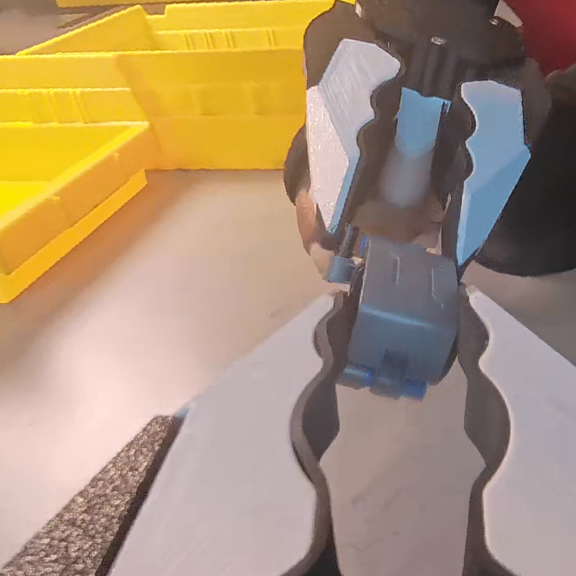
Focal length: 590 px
- How much distance separates the camera from the pale grey tabletop located at [33, 414]?
[A] 32.4 cm [B] 20.9 cm
- [A]
- Camera distance of the surface at [565, 400]?
[A] 4.1 cm [B] 6.0 cm [C] 8.8 cm [D] 2.8 cm
- [C]
- Can you tell me whether the surface at [23, 505] or the surface at [125, 101] is closer to the camera?
[A] the surface at [125, 101] [B] the surface at [23, 505]
- [B]
- Tell me if the surface at [209, 391] is nearer to the camera than 30 cm.
[A] Yes [B] No
- [A]
- Depth to the surface at [383, 386], please.
[A] 14.7 cm [B] 9.0 cm
- [A]
- What's the z-distance of the surface at [515, 546] from the camera?
[A] 6.5 cm [B] 3.0 cm
- [A]
